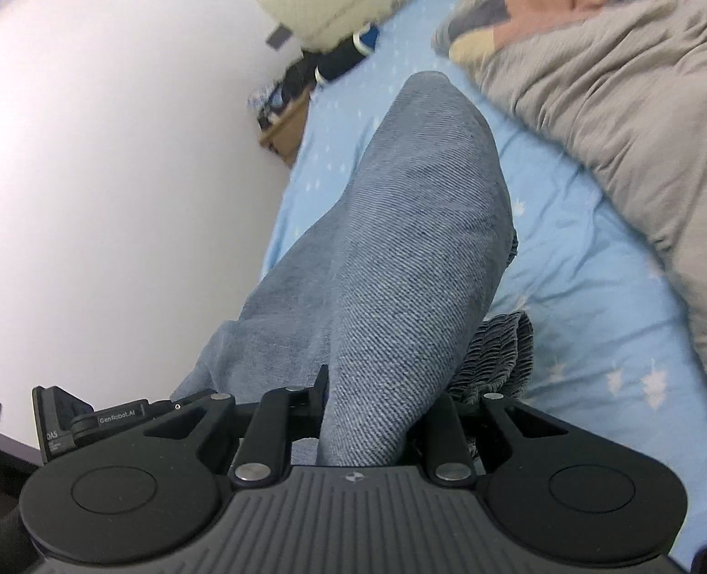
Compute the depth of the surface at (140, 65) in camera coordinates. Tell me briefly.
About 1129 mm from the camera.
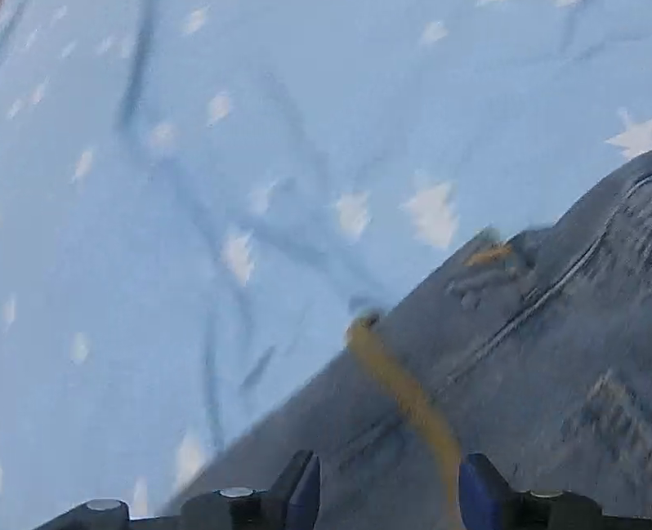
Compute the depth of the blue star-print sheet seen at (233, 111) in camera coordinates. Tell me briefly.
About 385 mm from the camera.
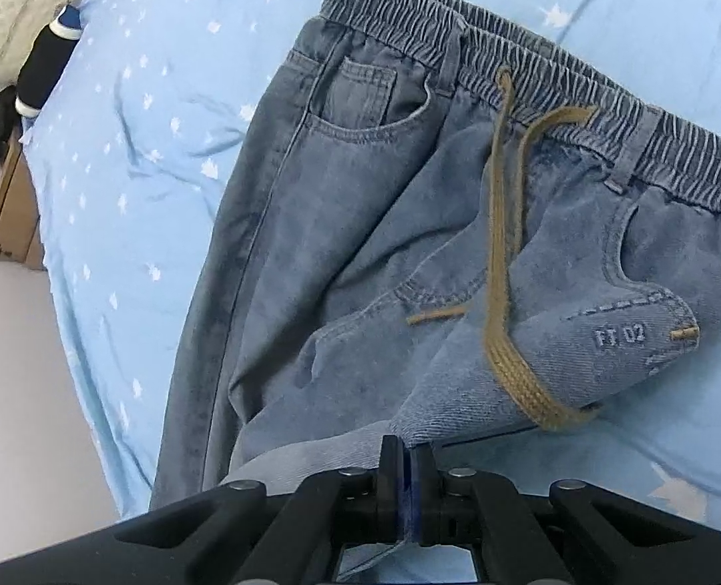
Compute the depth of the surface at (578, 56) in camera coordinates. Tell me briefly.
About 307 mm from the camera.
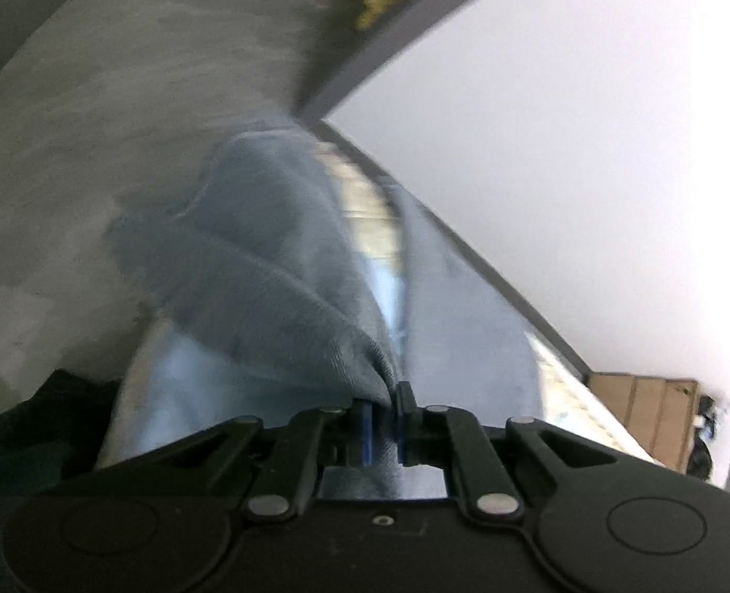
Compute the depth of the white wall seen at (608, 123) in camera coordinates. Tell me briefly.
About 481 mm from the camera.
